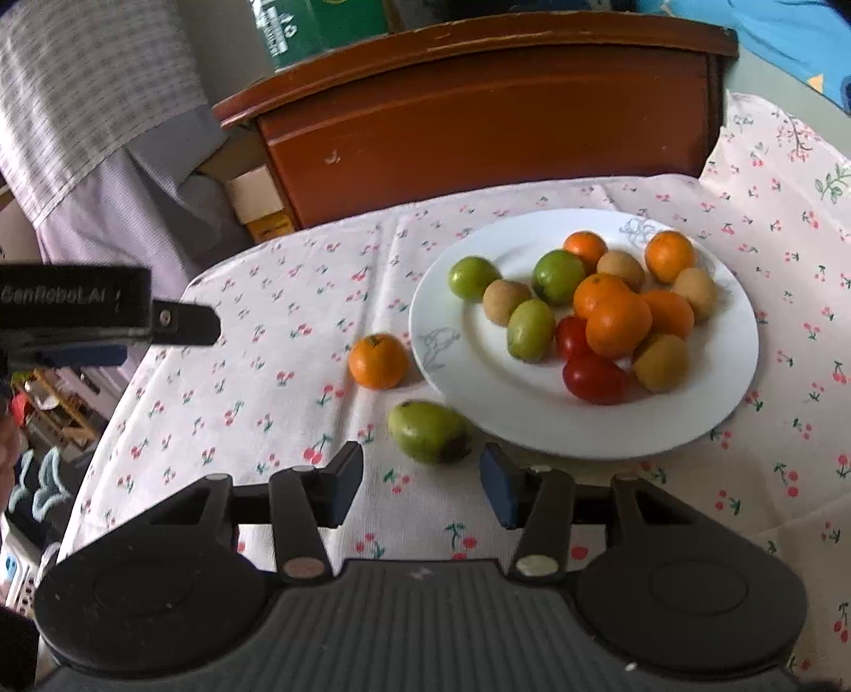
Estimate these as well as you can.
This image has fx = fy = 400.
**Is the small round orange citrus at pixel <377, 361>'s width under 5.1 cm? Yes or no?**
Yes

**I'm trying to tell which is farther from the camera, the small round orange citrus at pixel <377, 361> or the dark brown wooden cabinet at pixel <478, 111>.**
It's the dark brown wooden cabinet.

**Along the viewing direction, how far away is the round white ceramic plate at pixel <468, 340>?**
The round white ceramic plate at pixel <468, 340> sits about 21.2 cm away.

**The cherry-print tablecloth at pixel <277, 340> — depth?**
Approximately 27.3 cm.

